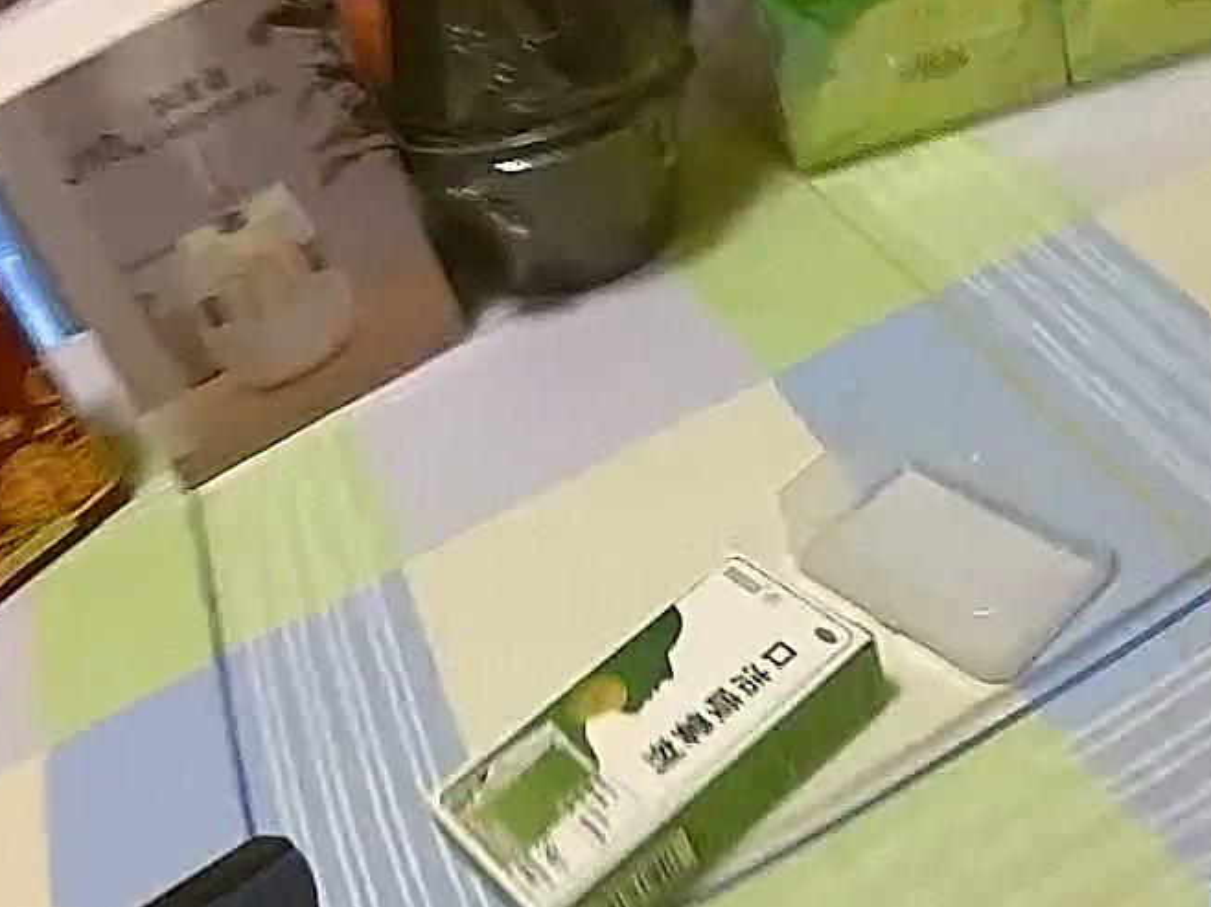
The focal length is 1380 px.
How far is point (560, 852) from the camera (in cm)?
32.5
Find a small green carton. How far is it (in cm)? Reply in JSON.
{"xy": [709, 712], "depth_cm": 34.6}
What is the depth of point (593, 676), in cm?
36.2
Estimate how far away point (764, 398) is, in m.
0.480
